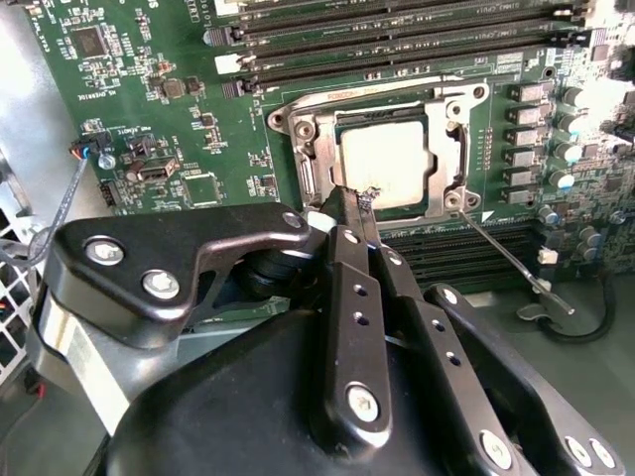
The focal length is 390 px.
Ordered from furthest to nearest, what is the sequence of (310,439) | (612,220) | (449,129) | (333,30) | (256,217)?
(612,220)
(449,129)
(333,30)
(256,217)
(310,439)

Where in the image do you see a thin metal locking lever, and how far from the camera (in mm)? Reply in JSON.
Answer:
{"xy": [509, 256], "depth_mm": 217}

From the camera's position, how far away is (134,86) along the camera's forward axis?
0.177 meters

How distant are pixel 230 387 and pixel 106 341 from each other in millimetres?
25

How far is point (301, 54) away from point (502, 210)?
133mm

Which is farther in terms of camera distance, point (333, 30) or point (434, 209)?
point (434, 209)

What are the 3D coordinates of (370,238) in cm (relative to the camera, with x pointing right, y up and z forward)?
(1.8, -0.1, 13.1)

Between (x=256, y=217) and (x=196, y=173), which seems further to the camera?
(x=196, y=173)

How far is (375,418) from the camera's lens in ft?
0.202

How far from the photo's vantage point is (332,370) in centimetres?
6.7

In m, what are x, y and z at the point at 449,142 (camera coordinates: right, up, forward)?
(0.062, 0.043, 0.182)

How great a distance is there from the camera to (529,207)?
21.1cm

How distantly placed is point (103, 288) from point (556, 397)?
0.329 ft

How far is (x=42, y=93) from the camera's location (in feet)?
0.625

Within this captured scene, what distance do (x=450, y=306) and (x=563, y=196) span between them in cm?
14.3

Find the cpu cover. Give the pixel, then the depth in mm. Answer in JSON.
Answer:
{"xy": [454, 140], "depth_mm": 189}

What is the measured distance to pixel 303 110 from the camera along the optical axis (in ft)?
0.589

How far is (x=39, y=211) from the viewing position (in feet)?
0.729

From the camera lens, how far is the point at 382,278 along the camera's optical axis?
114 mm
